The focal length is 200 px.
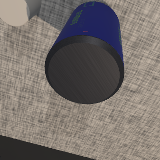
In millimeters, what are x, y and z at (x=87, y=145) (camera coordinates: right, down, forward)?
(14, 128, 400)

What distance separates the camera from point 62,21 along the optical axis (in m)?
0.272

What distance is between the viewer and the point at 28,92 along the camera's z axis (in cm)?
34.4

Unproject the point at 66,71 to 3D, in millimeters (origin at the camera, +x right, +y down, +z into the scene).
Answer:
(-10, -7, 168)

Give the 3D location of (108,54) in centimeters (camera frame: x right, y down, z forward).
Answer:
(2.1, -1.9, 15.5)

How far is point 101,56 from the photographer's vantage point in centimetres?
15.6

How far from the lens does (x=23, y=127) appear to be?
15.36 inches

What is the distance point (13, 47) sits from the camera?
302 mm

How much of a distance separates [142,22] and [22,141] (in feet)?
1.027

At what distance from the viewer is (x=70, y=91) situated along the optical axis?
0.585ft

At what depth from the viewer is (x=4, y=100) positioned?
0.359 m

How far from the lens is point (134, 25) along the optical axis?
0.260m

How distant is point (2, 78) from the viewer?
1.098 feet
